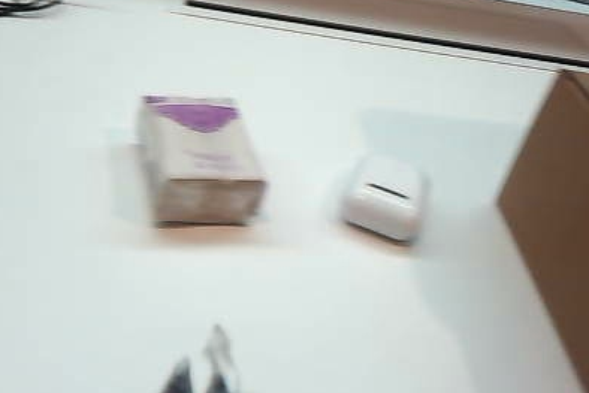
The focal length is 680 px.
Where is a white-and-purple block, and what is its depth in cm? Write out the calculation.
Position in the image: (198, 157)
Edge pixels: (141, 160), (257, 160)
Apparent span = 257 - 141 = 116 px
Physical span ≈ 5.7 cm
Distance = focal length × physical span / apparent span = 680 × 5.7 / 116 = 33.4 cm
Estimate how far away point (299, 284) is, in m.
0.306
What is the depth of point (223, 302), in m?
0.288
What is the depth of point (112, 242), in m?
0.303
